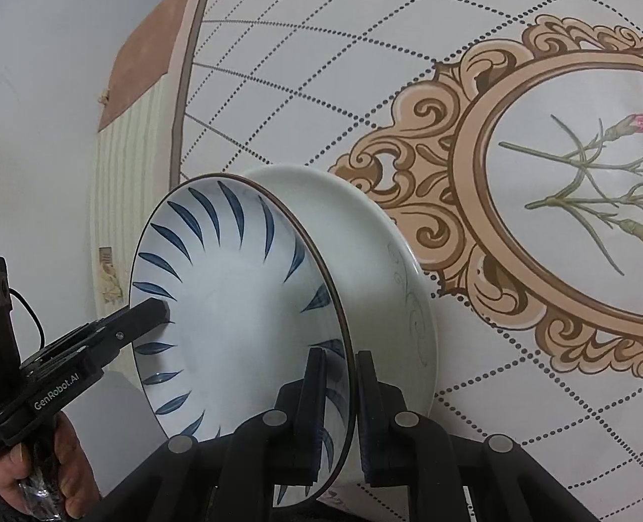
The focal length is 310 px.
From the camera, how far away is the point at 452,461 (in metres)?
0.055

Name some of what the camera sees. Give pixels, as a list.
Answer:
- gold-framed carnation medallion (604, 201)
- pale grey floor (26, 66)

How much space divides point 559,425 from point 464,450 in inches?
4.53

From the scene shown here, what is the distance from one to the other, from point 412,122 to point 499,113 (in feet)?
0.158

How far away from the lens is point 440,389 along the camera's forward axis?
6.09 inches

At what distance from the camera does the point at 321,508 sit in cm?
21.8

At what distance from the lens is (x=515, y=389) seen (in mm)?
130

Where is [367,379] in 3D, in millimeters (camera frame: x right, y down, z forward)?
(15, 40, 97)

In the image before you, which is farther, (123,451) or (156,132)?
(123,451)

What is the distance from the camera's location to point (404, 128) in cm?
15.4

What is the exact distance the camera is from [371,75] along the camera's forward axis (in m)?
0.160

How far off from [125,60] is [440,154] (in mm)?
593

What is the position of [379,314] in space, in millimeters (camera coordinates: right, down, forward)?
(32, 30, 169)

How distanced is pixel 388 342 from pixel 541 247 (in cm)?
9.8

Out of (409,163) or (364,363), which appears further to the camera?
(409,163)

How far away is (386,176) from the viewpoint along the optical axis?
0.533 ft

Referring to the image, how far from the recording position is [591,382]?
0.104 meters

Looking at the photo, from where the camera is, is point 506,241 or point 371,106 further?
point 371,106
